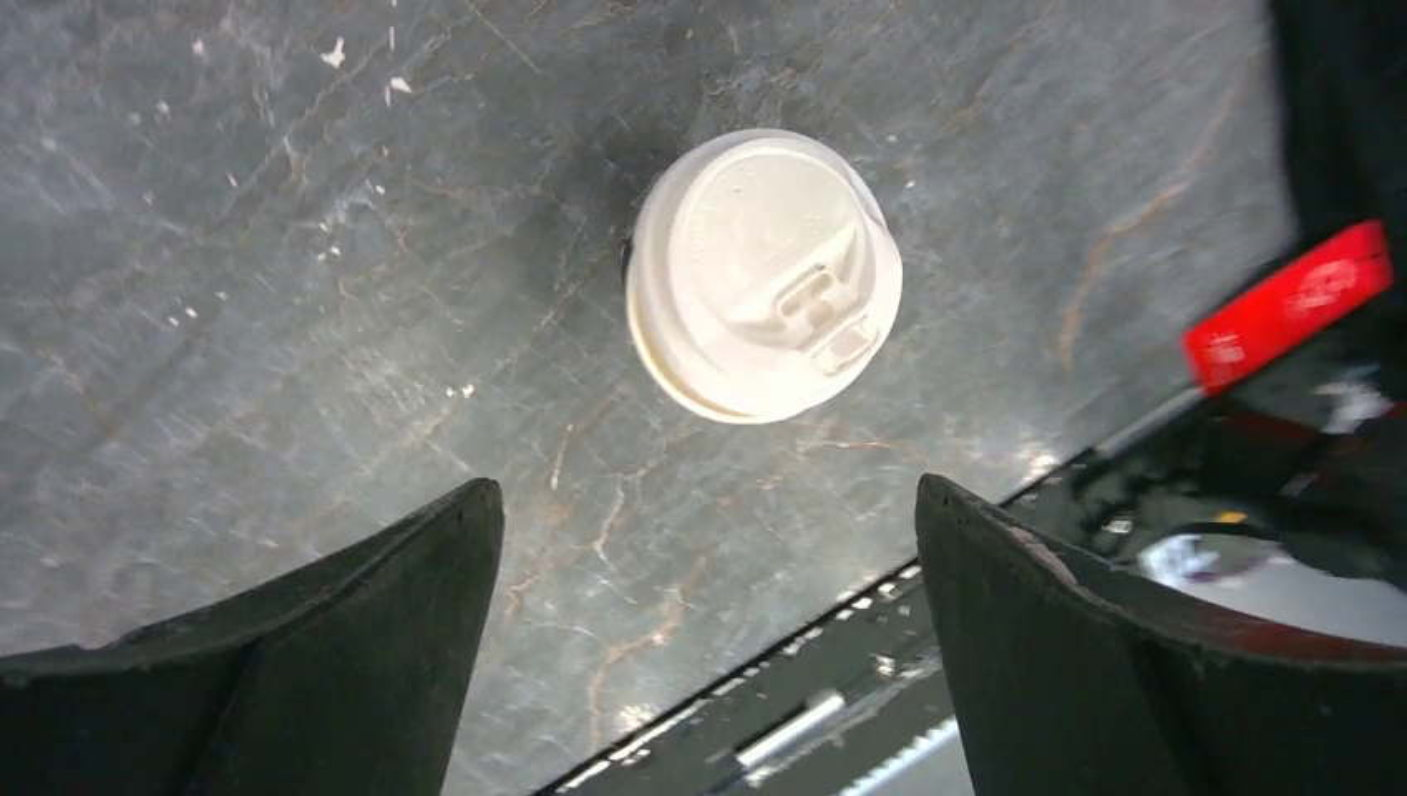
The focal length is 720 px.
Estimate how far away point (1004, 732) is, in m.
0.103
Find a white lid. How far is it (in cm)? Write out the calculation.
Pixel: (765, 274)
Edges: (697, 146), (815, 406)
Span in pixels = √((815 - 697)² + (406 - 146)²) = 286 px
True span ≈ 8.8 cm
Depth = focal length · true span / span in pixels = 720 · 8.8 / 286 = 22.2 cm
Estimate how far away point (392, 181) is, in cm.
29.5
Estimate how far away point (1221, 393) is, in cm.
44.2
